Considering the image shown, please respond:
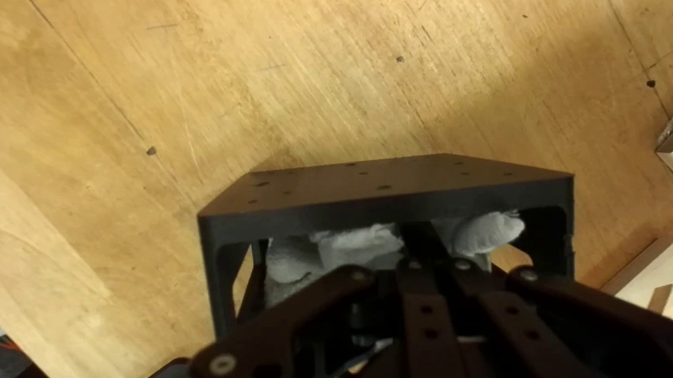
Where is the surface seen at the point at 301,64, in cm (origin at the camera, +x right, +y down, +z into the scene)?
(-2.2, -8.0, 25.8)

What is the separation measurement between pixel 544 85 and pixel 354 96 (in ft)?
0.43

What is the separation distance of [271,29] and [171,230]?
144 mm

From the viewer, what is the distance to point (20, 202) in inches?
10.03

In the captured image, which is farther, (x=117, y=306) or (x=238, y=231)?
(x=117, y=306)

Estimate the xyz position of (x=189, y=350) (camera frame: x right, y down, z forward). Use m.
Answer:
(-0.101, 0.112, 0.279)

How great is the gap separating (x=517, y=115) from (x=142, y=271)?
0.895 feet

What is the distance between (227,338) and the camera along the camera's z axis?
0.307 feet

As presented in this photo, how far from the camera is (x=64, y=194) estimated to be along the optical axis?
256 mm

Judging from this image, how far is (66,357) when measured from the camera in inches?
10.68

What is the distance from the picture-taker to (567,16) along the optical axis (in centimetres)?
26.9

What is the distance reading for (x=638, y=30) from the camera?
0.899 feet

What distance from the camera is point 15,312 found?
0.26 metres

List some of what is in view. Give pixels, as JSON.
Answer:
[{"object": "white towel", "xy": [363, 243]}]

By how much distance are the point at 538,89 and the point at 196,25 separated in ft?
0.74

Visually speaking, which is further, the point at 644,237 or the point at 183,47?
the point at 644,237

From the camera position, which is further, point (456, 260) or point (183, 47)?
point (183, 47)

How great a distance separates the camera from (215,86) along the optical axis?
0.26 metres
